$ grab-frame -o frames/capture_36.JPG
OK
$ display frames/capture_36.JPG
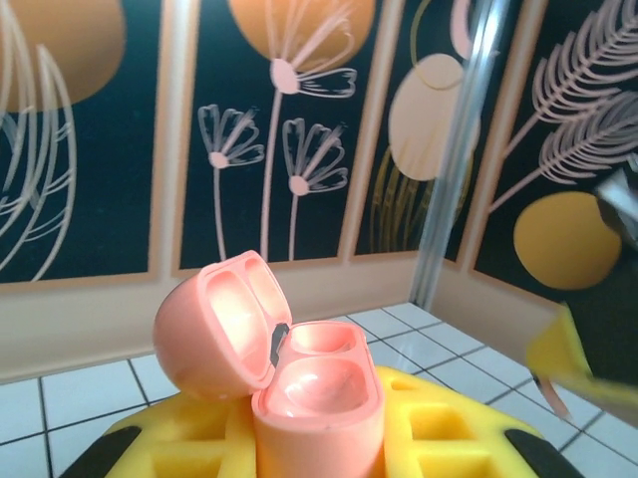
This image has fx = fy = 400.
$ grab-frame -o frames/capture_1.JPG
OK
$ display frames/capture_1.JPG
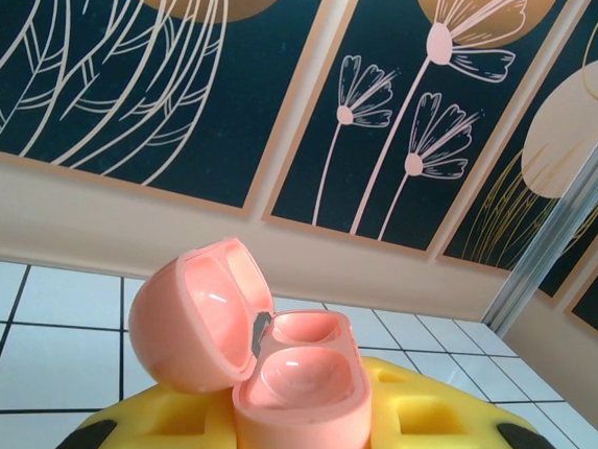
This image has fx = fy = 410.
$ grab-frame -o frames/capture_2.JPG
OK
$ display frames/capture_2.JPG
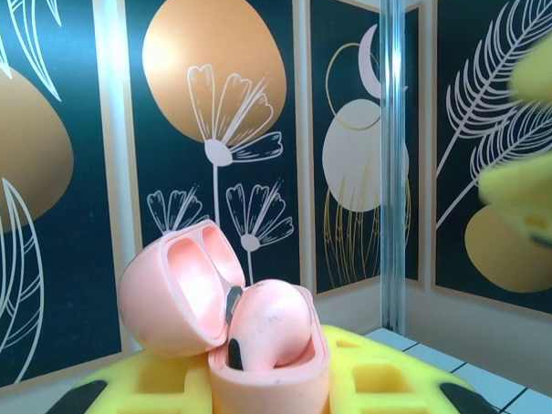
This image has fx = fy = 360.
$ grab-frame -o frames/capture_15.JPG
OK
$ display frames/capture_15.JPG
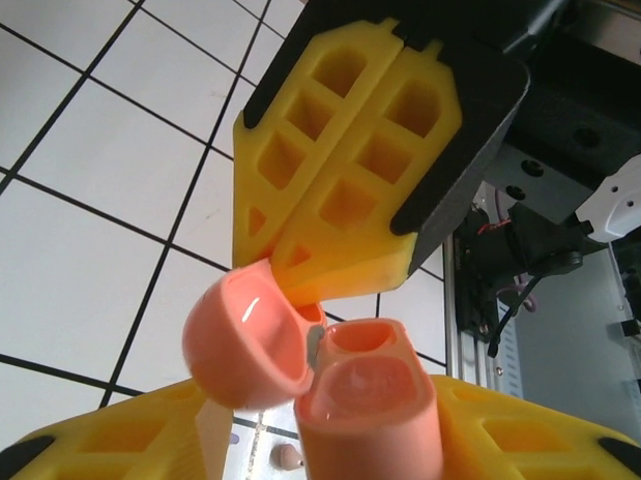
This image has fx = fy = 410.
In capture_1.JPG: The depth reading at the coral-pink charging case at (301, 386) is 2.8 inches.
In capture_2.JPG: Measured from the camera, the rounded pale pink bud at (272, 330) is 2.6 inches away.
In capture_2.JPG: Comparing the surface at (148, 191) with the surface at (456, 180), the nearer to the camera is the surface at (148, 191).
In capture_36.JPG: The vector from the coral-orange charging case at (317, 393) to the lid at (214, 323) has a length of 0.9 inches.
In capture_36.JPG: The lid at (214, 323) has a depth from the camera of 2.3 inches.
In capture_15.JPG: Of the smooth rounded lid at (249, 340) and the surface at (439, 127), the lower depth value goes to the smooth rounded lid at (249, 340).
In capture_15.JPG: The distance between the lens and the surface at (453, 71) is 3.2 inches.
